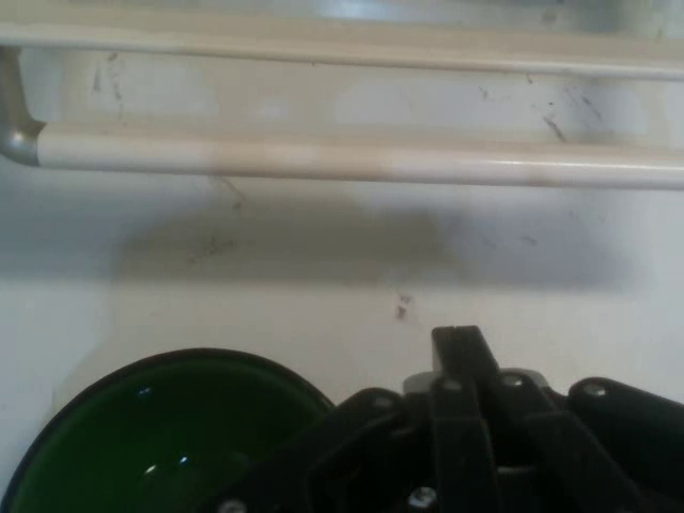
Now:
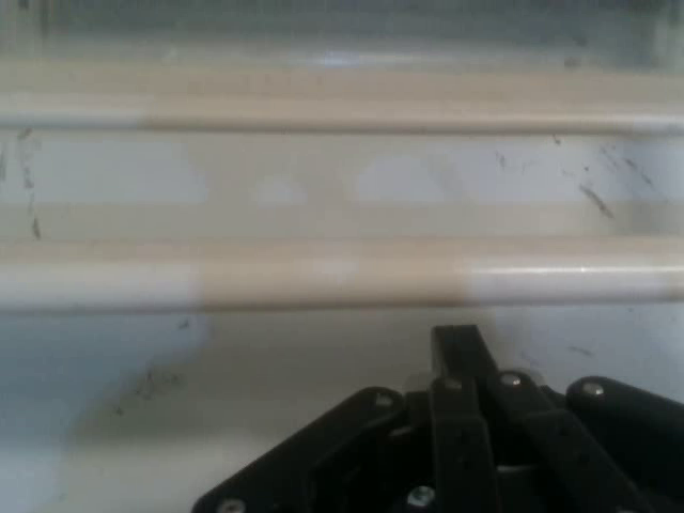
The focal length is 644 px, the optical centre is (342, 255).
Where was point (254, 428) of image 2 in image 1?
[287, 280]
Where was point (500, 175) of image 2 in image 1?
[482, 106]
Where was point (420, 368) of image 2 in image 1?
[409, 246]
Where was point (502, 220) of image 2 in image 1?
[480, 141]
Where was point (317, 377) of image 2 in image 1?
[333, 248]
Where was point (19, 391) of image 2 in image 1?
[120, 245]
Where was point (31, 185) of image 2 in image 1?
[120, 97]
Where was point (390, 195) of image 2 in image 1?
[394, 117]
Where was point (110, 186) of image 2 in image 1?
[180, 100]
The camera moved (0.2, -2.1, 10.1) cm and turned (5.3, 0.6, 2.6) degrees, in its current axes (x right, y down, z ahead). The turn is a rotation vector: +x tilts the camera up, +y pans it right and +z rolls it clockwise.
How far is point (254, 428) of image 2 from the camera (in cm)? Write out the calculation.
Same point in image 1: (287, 280)
Lens distortion: small
With the camera's turn undone = (287, 280) rotated by (-5.3, -0.6, -2.6) degrees = (282, 343)
Disparity in y = 343 - 428 = -85 px
Pixels from centre = 343 - 255 = 88 px
Depth = (focal length * move down - pixels from centre * move ahead) / disparity = (644 * (-2.1) - 88 * 10.1) / (-85) = (-1352.4 - 888.8) / (-85) = -2241.2 / (-85) = 26.4 cm
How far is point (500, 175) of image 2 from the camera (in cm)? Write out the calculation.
Same point in image 1: (482, 106)
Lens distortion: small
With the camera's turn undone = (482, 106) rotated by (-5.3, -0.6, -2.6) degrees = (467, 162)
Disparity in x = 467 - 500 = -33 px
Pixels from centre = 467 - 342 = 125 px
Depth = (focal length * move right - pixels from centre * move ahead) / disparity = (644 * 0.2 - 125 * 10.1) / (-33) = (128.8 - 1262.5) / (-33) = -1133.7 / (-33) = 34.4 cm
